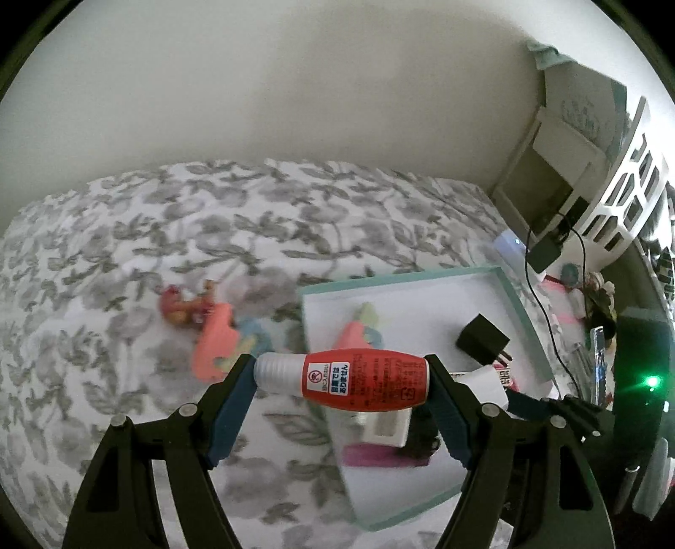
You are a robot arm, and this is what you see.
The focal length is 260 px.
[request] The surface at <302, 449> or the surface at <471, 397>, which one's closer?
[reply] surface at <471, 397>
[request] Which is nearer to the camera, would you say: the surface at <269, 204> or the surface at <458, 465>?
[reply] surface at <458, 465>
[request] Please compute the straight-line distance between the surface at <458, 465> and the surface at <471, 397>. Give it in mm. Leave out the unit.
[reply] 194
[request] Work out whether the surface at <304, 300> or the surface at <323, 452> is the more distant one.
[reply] surface at <304, 300>
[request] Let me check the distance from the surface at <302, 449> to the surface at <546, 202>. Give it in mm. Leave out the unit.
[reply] 715
